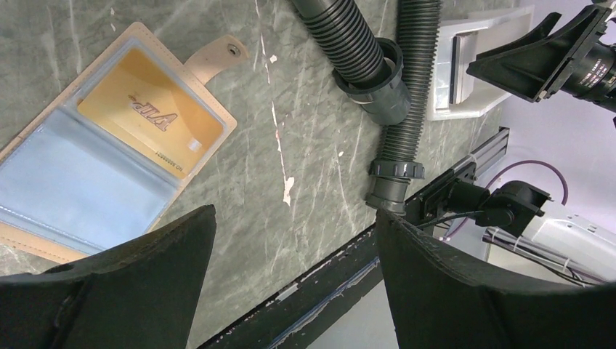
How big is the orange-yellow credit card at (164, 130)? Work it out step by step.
True size ~ 8.6 cm
Opposite edges: (105, 76), (198, 161)
Size in pixels = sqrt((198 - 105)**2 + (161 - 76)**2) = 126 px
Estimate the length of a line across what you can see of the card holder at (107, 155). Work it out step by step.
True size ~ 10.2 cm
Opposite edges: (67, 87), (174, 198)
Size in pixels = sqrt((174 - 67)**2 + (198 - 87)**2) = 154 px
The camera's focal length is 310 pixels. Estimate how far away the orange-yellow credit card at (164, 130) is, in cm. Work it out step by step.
Distance from the camera = focal length * true size / size in pixels = 310 * 8.6 / 126 = 21.2 cm
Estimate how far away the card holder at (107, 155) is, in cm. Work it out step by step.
Distance from the camera = focal length * true size / size in pixels = 310 * 10.2 / 154 = 20.5 cm
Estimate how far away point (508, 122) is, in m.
0.75
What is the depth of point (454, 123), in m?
0.56
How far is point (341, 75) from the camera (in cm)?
31.7
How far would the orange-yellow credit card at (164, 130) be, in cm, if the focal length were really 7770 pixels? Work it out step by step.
Distance from the camera = focal length * true size / size in pixels = 7770 * 8.6 / 126 = 530.3 cm
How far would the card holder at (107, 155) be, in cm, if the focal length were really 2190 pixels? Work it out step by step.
Distance from the camera = focal length * true size / size in pixels = 2190 * 10.2 / 154 = 145.1 cm
